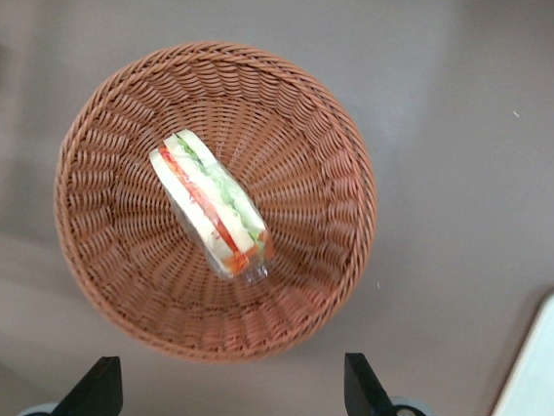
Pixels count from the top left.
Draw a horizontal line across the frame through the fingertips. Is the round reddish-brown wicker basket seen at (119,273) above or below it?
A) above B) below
A
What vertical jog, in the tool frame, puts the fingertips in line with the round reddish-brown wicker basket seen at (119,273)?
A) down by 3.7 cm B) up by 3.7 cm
A
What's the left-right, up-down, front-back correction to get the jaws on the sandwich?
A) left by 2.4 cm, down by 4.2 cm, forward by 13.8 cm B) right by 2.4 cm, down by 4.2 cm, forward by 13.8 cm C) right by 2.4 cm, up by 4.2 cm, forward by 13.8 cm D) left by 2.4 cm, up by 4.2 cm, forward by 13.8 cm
D
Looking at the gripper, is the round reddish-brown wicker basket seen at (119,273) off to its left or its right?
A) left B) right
A
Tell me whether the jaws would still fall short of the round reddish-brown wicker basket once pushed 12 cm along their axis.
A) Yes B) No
A
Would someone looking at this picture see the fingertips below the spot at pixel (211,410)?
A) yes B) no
B
